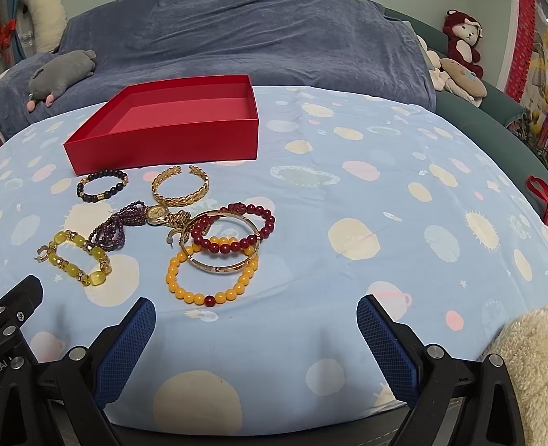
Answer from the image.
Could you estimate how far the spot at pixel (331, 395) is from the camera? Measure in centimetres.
12.0
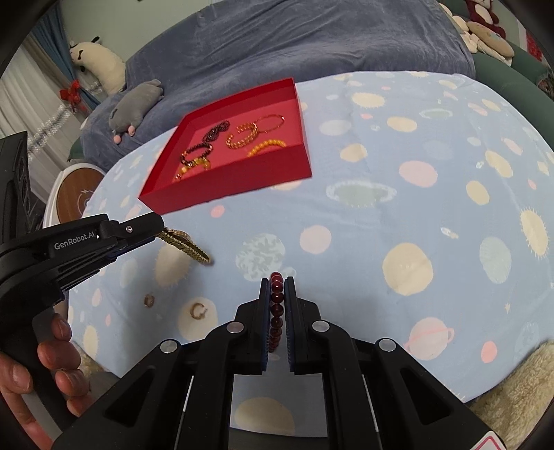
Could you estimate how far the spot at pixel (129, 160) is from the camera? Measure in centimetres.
52.5
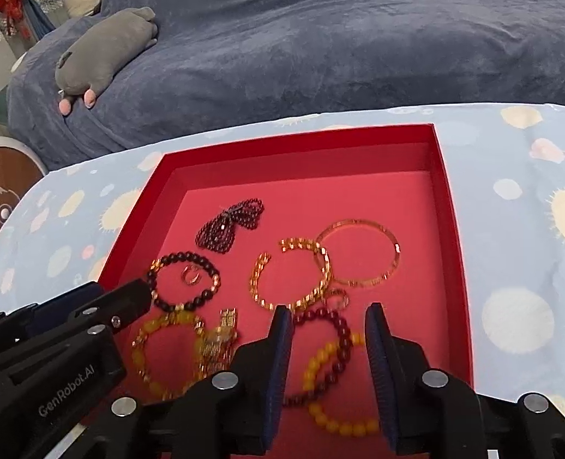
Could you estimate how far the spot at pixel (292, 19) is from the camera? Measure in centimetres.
77.0
